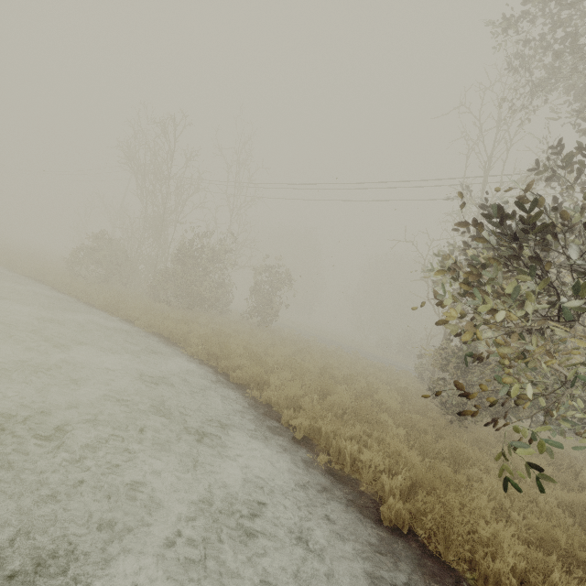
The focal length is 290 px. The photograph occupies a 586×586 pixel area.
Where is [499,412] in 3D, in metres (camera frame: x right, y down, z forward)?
(6.27, 3.63, 8.89)

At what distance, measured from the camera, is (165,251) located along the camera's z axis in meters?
19.5

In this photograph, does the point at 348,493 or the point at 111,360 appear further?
the point at 111,360

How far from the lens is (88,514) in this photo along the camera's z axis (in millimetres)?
3230

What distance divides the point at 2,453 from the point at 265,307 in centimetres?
1713

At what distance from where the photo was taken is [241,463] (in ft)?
15.7

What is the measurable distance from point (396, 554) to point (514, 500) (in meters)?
3.00

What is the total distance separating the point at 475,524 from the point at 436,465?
101cm

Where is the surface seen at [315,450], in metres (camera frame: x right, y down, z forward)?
(0.43, 3.01, 5.62)

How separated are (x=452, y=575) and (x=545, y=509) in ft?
9.29

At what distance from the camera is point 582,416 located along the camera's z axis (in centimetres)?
465

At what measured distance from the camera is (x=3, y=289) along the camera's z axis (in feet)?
40.7

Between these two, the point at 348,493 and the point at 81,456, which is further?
the point at 348,493

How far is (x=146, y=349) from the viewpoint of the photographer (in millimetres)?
9492

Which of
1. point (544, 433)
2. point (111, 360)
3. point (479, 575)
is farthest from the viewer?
point (544, 433)

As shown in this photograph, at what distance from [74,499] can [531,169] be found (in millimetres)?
8656

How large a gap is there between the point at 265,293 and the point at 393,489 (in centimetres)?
1712

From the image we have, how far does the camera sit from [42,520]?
119 inches

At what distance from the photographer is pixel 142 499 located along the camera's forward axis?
363cm

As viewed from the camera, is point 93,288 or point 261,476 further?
point 93,288

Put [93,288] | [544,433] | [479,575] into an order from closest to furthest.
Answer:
[479,575]
[544,433]
[93,288]

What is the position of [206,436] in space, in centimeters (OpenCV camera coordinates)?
(-158, 262, 536)

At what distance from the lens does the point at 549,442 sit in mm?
2902
